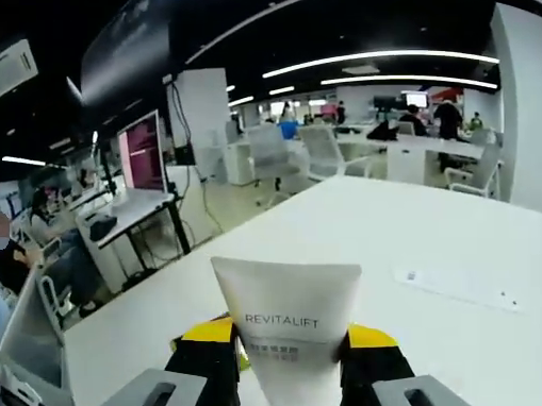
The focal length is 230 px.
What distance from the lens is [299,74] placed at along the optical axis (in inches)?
189.03

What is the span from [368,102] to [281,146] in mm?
3538

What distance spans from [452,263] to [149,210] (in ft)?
2.36

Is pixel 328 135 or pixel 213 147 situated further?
pixel 213 147

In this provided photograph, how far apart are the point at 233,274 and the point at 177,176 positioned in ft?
6.48

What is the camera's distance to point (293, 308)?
0.259ft

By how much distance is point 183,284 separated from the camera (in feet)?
1.41

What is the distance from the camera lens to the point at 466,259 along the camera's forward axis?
329 millimetres

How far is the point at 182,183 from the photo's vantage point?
1.90 metres

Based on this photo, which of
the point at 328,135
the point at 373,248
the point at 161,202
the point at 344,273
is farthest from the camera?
the point at 328,135

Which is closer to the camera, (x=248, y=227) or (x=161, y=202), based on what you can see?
(x=161, y=202)

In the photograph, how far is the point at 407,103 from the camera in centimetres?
389.4

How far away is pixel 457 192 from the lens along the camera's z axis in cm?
65.0

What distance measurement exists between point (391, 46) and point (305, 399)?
16.116ft

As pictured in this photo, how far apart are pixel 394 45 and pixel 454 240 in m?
4.49

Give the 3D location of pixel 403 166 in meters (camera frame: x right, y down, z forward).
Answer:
(1.230, -0.370, 1.849)

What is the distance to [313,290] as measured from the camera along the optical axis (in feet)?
0.26

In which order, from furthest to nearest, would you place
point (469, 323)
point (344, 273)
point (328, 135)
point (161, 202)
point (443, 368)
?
point (328, 135) > point (161, 202) > point (469, 323) > point (443, 368) > point (344, 273)

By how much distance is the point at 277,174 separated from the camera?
2549 millimetres

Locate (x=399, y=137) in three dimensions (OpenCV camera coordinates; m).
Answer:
(1.574, -0.849, 2.397)

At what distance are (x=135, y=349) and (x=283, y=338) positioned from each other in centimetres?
35.2

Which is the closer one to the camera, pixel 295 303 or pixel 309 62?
pixel 295 303

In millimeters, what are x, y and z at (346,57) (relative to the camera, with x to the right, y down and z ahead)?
(1497, -3101, 3836)
